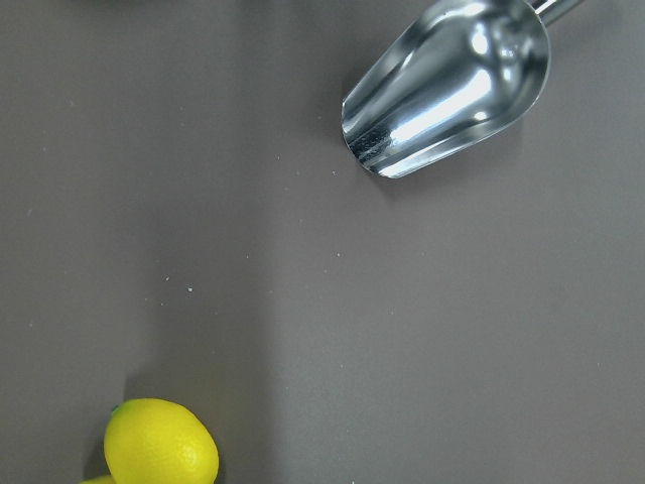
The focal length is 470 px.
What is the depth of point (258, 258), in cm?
36.0
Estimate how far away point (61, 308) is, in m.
0.366
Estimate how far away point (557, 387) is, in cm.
36.0
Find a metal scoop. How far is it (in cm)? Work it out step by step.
Location: (467, 70)
Edges: (413, 24), (511, 122)
Span in pixels = √((511 - 413)² + (122 - 24)²) = 139 px
Actual span ≈ 9.5 cm
Depth = focal length · actual span / span in pixels = 470 · 9.5 / 139 = 32.1 cm
